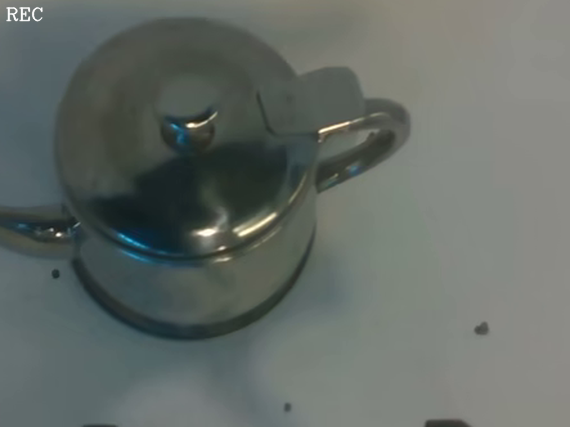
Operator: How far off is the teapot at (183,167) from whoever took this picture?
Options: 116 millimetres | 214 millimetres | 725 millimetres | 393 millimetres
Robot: 214 millimetres
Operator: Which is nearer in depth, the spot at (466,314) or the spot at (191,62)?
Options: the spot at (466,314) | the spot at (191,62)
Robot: the spot at (191,62)
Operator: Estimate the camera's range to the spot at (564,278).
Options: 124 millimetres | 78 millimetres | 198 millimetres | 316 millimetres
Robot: 316 millimetres
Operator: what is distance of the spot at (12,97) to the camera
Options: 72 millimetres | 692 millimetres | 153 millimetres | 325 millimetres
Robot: 325 millimetres
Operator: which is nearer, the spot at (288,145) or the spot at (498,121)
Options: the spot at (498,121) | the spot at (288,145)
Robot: the spot at (288,145)
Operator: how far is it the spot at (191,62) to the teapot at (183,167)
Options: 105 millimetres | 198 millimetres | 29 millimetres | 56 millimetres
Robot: 29 millimetres
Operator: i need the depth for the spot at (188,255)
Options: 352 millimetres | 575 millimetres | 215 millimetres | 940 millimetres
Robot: 215 millimetres
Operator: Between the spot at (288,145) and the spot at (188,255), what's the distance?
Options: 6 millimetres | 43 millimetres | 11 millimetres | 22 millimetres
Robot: 43 millimetres
